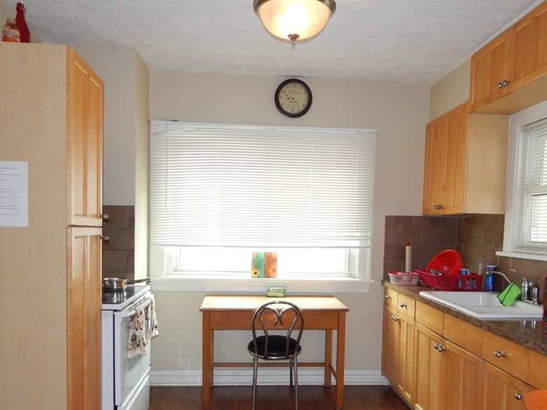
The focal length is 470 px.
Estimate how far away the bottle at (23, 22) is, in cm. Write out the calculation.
Endpoints: (17, 2), (25, 42)
Actual size ≈ 20.0 cm
Size in the image = √((25 − 17)² + (42 − 2)²) = 41 px
Distance from the camera = focal length × actual size / size in the image = 470 × 20.0 / 41 = 229.3 cm
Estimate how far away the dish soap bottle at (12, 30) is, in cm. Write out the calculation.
Endpoints: (10, 19), (10, 42)
Actual size ≈ 10.6 cm
Size in the image = 42 − 19 = 23 px
Distance from the camera = focal length × actual size / size in the image = 470 × 10.6 / 23 = 216.6 cm
